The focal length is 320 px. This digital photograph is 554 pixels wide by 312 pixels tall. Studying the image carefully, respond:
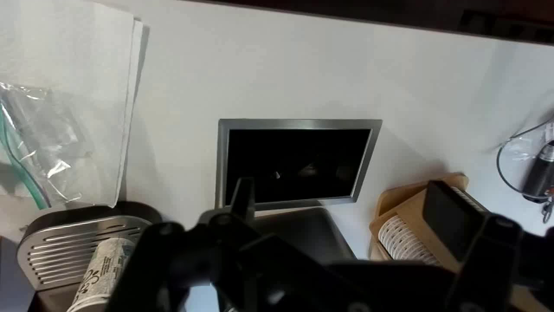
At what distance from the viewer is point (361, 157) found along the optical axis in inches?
23.15

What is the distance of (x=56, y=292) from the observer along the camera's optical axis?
495mm

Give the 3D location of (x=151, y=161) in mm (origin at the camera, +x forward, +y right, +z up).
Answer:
(475, -192, -6)

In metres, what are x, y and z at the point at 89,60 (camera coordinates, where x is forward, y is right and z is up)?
(0.384, -0.229, 0.116)

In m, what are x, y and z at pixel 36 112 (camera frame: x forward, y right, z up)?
(0.395, -0.302, 0.056)

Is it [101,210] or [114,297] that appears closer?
[114,297]

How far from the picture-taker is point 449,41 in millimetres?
506

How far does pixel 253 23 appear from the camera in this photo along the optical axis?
1.354ft

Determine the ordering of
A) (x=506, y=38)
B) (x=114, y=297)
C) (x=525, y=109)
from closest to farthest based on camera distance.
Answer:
1. (x=114, y=297)
2. (x=506, y=38)
3. (x=525, y=109)

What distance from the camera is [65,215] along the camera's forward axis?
1.532ft

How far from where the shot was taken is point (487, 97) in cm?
59.4

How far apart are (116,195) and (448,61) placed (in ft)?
1.866

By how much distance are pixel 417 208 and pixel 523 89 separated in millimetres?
301

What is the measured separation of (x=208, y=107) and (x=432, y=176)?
490 mm

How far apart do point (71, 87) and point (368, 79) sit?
41.4cm

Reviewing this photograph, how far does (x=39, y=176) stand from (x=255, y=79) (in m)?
0.323

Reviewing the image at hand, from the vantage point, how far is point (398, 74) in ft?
1.685

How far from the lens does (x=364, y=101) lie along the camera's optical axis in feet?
1.716

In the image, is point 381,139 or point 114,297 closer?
point 114,297

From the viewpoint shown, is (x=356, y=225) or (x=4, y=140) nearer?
(x=4, y=140)

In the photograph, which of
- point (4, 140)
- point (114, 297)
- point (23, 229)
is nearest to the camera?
point (114, 297)

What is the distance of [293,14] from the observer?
42.1 cm

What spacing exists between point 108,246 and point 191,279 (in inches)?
16.61
